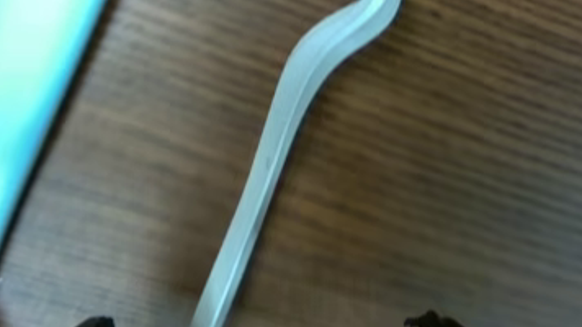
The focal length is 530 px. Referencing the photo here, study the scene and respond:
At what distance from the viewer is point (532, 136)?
112 mm

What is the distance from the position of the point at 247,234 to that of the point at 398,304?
3.7 cm

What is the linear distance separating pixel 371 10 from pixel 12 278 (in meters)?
0.094

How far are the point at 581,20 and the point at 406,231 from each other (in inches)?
2.18

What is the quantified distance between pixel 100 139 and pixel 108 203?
0.045 ft

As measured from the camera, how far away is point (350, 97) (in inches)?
4.25

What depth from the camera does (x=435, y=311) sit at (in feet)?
0.391

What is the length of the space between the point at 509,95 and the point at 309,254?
5.3 cm

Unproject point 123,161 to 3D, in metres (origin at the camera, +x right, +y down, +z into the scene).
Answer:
(-0.035, -0.001, 0.109)

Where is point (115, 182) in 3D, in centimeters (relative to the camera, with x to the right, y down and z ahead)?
(-3.7, 0.4, 11.0)

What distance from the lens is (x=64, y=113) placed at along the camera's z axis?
4.18 inches

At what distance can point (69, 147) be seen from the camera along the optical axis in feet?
0.353

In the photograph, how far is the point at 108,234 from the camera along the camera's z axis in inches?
4.41

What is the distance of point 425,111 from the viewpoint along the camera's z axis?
0.109 metres

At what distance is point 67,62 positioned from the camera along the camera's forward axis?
101 millimetres

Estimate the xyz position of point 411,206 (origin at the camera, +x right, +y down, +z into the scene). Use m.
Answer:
(0.025, 0.009, 0.114)

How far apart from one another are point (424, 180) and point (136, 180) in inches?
2.37

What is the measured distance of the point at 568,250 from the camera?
4.64 inches
